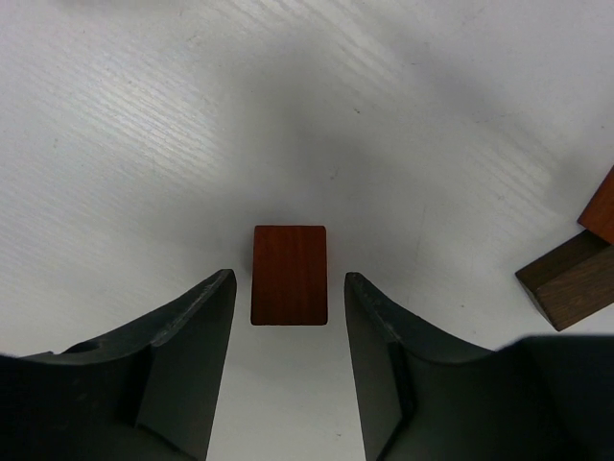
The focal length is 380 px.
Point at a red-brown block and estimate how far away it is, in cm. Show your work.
Position in the image: (289, 283)
Edges: (289, 226), (289, 325)
Apparent span = 325 - 226 = 99 px
Real span ≈ 3.9 cm
Depth = focal length × real span / apparent span = 380 × 3.9 / 99 = 15.0 cm
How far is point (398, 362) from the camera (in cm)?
7.0
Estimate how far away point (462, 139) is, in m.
0.14
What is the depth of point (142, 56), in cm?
12.5
